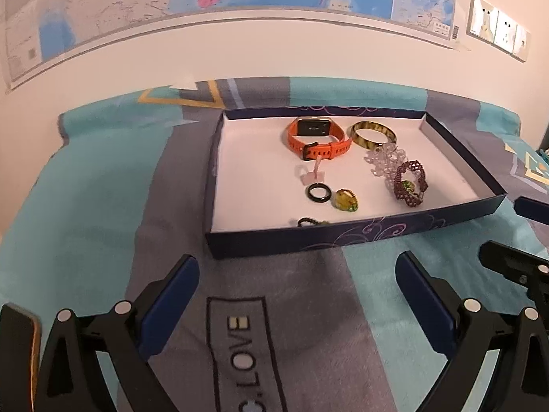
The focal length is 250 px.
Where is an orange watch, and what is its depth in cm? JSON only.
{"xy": [315, 127], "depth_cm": 28.7}
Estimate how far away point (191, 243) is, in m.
0.172
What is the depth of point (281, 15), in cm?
28.8
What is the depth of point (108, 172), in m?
0.231
